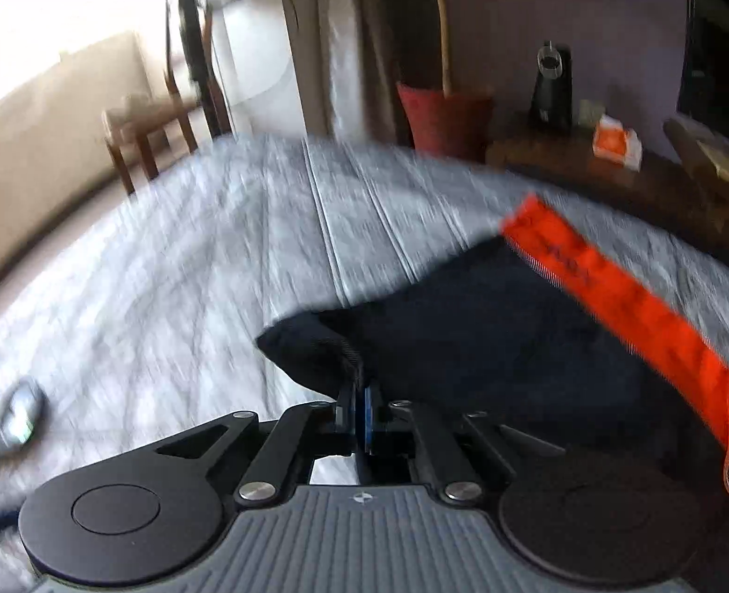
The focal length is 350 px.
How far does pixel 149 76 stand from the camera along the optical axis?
4.980 feet

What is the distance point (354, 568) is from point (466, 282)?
0.637 ft

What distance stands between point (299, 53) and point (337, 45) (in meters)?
0.110

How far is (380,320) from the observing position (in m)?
0.191

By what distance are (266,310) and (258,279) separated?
0.110 feet

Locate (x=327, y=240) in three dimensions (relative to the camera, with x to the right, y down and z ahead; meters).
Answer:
(-0.028, -0.043, 0.265)

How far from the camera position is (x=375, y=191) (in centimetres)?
30.8

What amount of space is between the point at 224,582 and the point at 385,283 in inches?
7.88

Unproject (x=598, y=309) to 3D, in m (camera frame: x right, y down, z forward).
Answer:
(0.150, 0.007, 0.188)

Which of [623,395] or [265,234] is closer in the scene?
[623,395]

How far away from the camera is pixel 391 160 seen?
1.154 ft

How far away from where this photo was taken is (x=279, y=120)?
3.275 feet

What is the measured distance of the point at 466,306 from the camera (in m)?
0.188

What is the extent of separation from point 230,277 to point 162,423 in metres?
0.120

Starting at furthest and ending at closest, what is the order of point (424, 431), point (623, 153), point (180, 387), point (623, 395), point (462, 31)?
point (462, 31), point (623, 153), point (180, 387), point (623, 395), point (424, 431)

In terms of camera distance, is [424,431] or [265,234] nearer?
[424,431]

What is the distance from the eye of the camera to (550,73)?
0.655m

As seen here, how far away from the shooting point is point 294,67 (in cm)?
82.0

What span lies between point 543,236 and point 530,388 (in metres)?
0.138

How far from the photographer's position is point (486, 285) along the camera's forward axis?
0.683ft

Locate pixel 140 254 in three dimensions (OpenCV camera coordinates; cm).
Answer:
(-22.2, -4.4, 29.5)

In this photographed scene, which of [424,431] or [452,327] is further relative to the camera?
[452,327]

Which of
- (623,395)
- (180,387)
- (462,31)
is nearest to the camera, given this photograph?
(623,395)
